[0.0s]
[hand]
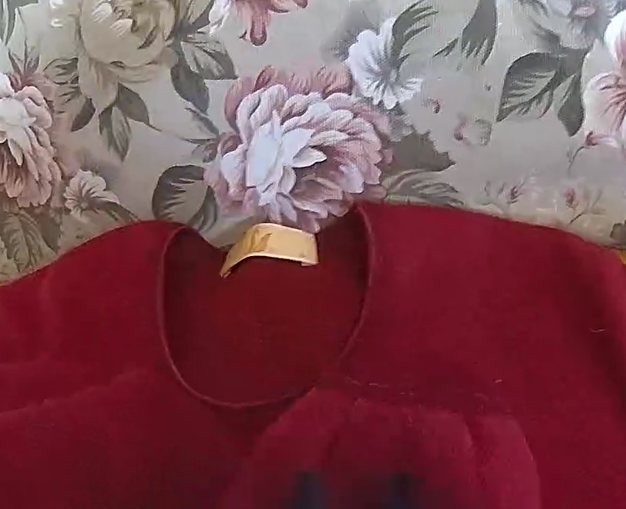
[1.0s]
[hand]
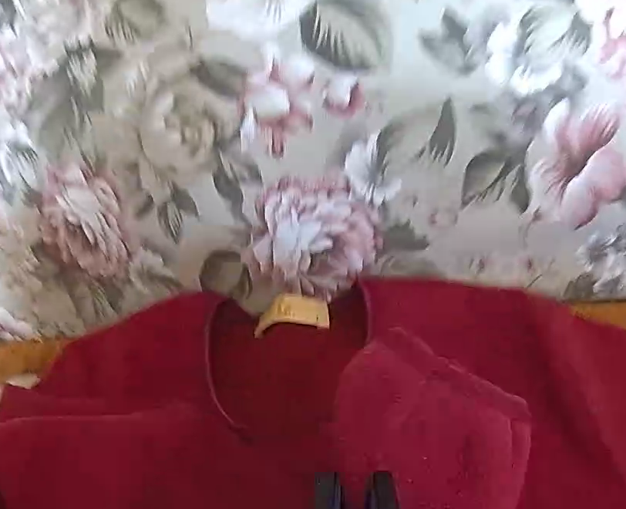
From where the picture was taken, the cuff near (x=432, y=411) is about 0.131m away.
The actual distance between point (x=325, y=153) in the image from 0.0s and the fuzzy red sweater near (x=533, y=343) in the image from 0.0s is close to 0.114m.
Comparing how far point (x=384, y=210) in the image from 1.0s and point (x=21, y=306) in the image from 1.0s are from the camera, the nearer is point (x=384, y=210) in the image from 1.0s.
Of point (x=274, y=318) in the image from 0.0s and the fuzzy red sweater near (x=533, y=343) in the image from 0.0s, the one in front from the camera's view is the fuzzy red sweater near (x=533, y=343) in the image from 0.0s.
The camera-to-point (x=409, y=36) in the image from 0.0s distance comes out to 0.173m.
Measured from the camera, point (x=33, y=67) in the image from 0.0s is 0.193m away.
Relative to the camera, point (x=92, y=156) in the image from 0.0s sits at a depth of 0.213m.
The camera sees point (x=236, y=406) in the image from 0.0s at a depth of 0.167m.
